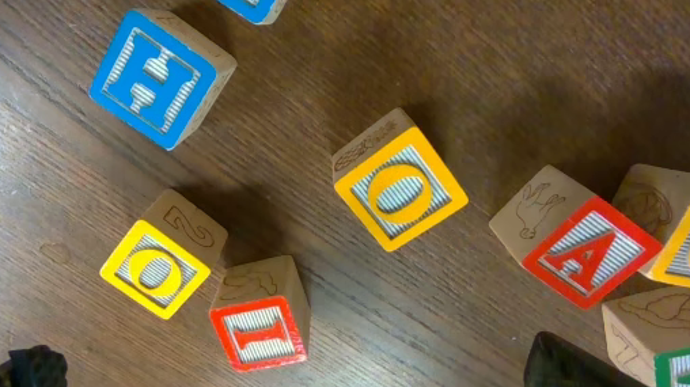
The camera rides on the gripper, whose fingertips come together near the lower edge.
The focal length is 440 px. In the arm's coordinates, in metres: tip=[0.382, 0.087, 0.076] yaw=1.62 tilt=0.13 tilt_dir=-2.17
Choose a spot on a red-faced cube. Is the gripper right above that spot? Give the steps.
Red-faced cube: at (261, 311)
Going straight down, the gripper lands at: (302, 219)
Offset right in the picture ~ -0.012 m
Offset up in the picture ~ -0.023 m
Picture right, in the arm's axes = (cos(yaw), sin(yaw)) = (cos(1.62), sin(1.62)) = (-0.049, 0.999)
Picture up, in the arm's axes = (-sin(yaw), cos(yaw)) = (-0.999, -0.049)
Move = offset right * picture right + offset up * picture up = -0.012 * (-0.049, 0.999) + (-0.023) * (-0.999, -0.049) = (0.024, -0.011) m
Target = tip + move = (0.382, 0.087) + (0.024, -0.011) = (0.406, 0.076) m
Distance to move = sqrt(0.024**2 + (-0.011)**2) = 0.026 m
Lined up (within 0.02 m)? 0.026 >= 0.02, so no
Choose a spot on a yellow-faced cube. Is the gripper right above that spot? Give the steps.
Yellow-faced cube: at (397, 186)
Going straight down, the gripper lands at: (302, 219)
Offset right in the picture ~ 0.030 m
Offset up in the picture ~ 0.025 m
Picture right, in the arm's axes = (cos(yaw), sin(yaw)) = (cos(1.62), sin(1.62)) = (-0.049, 0.999)
Picture up, in the arm's axes = (-sin(yaw), cos(yaw)) = (-0.999, -0.049)
Move = offset right * picture right + offset up * picture up = 0.030 * (-0.049, 0.999) + 0.025 * (-0.999, -0.049) = (-0.026, 0.029) m
Target = tip + move = (0.382, 0.087) + (-0.026, 0.029) = (0.356, 0.116) m
Distance to move = sqrt((-0.026)**2 + 0.029**2) = 0.039 m
Lined up (within 0.02 m)? 0.039 >= 0.02, so no
